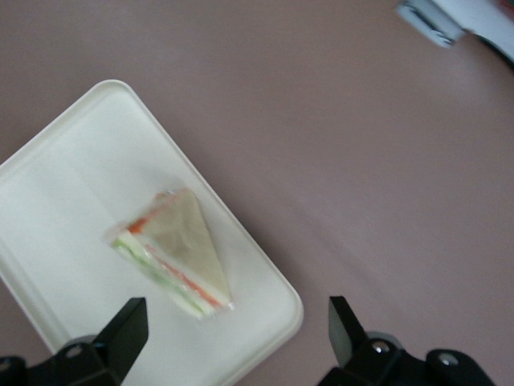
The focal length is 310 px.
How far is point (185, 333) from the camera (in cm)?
35.9
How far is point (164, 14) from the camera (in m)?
0.398
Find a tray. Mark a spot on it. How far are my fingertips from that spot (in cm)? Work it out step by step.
Where the fingertips would meet: pixel (241, 299), depth: about 15.5 cm
Tray: pixel (73, 193), depth: about 38.4 cm
Forward = object depth - fingertip depth = 38.4 - 15.5 = 22.9 cm
Right of the fingertips: about -22.4 cm
Down from the fingertips: about -5.3 cm
Total distance = sqrt(forward^2 + right^2 + down^2) = sqrt(22.9^2 + (-22.4)^2 + (-5.3)^2) = 32.5 cm
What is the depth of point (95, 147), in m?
0.388
